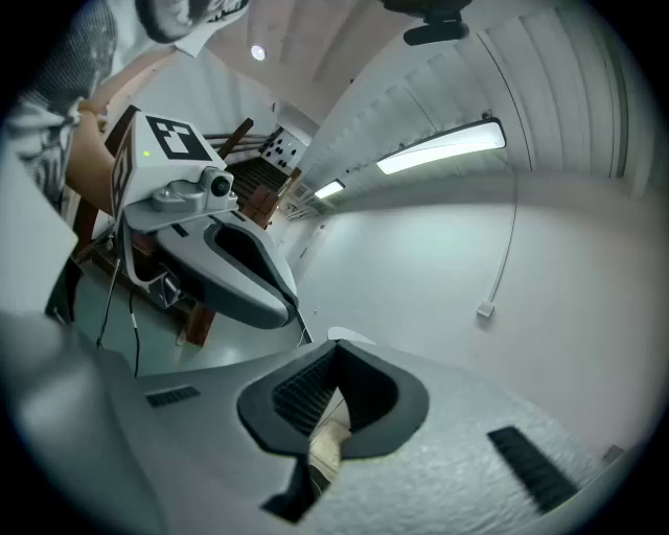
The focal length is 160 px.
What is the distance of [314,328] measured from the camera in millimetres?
2058

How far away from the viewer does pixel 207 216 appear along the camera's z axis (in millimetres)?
116

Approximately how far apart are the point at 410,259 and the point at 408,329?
25.28 inches

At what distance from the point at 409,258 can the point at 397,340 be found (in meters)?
0.745

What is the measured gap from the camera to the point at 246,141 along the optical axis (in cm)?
276.9

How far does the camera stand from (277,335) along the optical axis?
1.857 meters

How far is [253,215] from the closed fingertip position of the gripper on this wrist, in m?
1.040

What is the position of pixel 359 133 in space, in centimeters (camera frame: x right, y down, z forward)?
(28.9, -156.8, 156.8)

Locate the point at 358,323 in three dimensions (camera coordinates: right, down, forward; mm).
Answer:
(231, 594, 1518)

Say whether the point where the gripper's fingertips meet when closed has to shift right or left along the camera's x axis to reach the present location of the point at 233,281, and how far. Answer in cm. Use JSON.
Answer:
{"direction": "left", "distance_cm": 5.8}

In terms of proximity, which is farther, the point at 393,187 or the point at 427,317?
the point at 393,187

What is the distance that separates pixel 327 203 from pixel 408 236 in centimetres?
266.0

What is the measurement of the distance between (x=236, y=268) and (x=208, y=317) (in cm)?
125.9

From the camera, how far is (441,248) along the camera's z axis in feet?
3.886

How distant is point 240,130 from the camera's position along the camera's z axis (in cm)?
217.3

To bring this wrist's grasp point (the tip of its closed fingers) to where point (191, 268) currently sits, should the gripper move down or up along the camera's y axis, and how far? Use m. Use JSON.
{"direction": "up", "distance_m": 0.051}

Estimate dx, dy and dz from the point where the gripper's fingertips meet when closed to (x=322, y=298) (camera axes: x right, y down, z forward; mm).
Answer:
(-175, 450, 2177)

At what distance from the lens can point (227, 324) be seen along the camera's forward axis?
56.66 inches

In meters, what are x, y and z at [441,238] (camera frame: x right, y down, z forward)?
(0.931, -0.221, 1.221)

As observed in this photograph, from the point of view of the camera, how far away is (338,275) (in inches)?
89.73

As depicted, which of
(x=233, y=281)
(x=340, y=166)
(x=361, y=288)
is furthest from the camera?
(x=340, y=166)

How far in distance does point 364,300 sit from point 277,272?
5.181 ft

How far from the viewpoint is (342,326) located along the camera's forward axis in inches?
65.40

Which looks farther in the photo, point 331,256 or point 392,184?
point 331,256

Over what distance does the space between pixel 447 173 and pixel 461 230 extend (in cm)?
79.3

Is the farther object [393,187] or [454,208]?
[393,187]

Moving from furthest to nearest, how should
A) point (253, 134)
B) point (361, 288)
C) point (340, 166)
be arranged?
point (253, 134), point (340, 166), point (361, 288)
